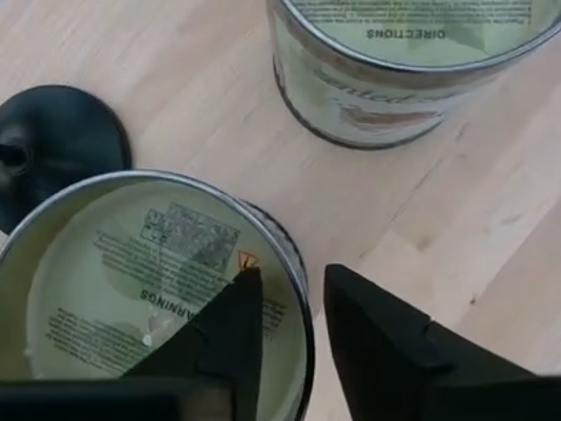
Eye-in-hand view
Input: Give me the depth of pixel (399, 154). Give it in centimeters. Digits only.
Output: 32.3
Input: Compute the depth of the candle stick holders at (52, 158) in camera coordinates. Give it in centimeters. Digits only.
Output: 17.1
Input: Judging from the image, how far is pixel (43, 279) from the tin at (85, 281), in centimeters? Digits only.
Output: 1.1
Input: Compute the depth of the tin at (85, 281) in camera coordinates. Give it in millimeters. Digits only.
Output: 110
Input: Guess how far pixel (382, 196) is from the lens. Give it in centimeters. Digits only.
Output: 32.2
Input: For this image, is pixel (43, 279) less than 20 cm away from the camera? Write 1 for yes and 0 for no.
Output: 1
